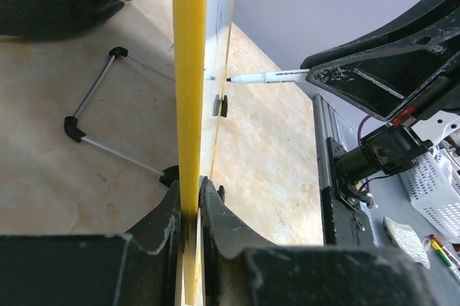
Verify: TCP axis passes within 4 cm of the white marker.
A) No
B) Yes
A)
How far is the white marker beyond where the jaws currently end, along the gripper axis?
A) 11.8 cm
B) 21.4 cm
A)
